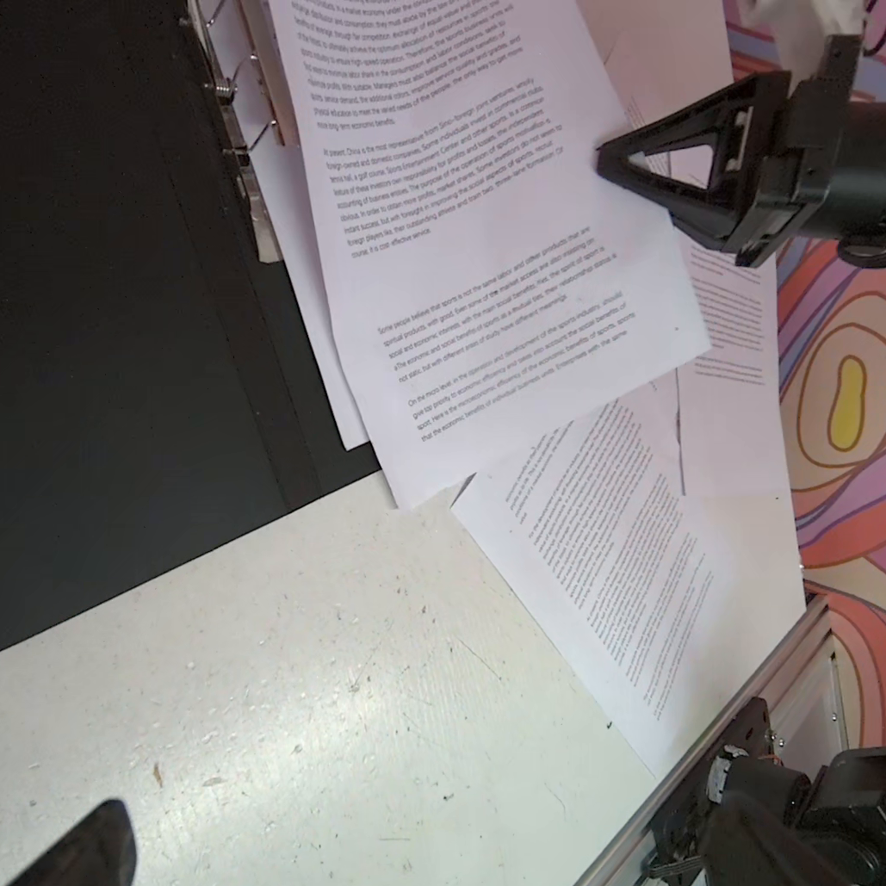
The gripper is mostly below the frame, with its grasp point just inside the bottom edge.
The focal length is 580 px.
Prompt: Which way is the page @ column 505, row 274 from the hand, and how far along each of the hand's axes? Give it in mm. Number only. Count right and up and forward as positive.
Response: (61, 48, 323)

